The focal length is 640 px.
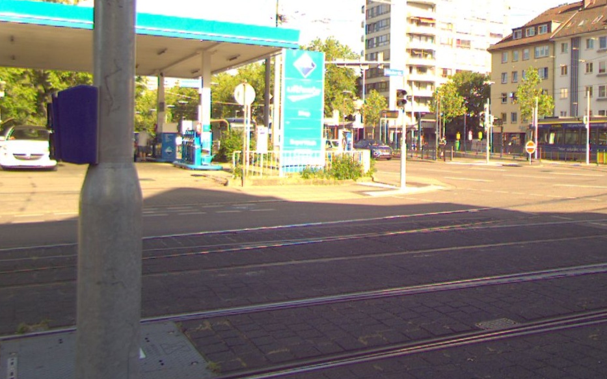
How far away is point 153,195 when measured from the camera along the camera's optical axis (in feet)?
50.4

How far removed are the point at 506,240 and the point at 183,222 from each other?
4932 millimetres

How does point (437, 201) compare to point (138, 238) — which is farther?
point (437, 201)

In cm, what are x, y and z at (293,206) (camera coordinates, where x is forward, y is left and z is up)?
(1274, 18, -30)

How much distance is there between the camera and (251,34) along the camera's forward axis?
23.5 meters

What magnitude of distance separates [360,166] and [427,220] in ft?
35.4

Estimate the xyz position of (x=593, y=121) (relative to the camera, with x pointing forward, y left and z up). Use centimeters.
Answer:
(4515, -2159, 479)

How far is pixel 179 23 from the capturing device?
22455 mm

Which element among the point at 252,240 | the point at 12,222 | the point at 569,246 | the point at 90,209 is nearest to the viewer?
the point at 569,246

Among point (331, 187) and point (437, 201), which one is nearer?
point (437, 201)

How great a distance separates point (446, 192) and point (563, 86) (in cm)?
6722

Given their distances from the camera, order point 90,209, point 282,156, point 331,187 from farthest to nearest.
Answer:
point 282,156 → point 331,187 → point 90,209

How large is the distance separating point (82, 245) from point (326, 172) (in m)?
11.8

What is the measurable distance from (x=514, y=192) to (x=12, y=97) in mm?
45734

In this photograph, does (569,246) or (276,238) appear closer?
(569,246)

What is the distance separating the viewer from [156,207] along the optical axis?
13.3 m

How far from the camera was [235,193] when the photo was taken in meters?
15.8

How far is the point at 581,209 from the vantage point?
38.2 feet

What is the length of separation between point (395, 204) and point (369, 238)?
4545 mm

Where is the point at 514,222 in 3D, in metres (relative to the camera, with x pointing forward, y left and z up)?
(9.76, -3.30, -0.51)

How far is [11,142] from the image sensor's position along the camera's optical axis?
73.2 ft

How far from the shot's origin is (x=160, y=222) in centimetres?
1028

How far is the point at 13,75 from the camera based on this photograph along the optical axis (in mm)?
47314
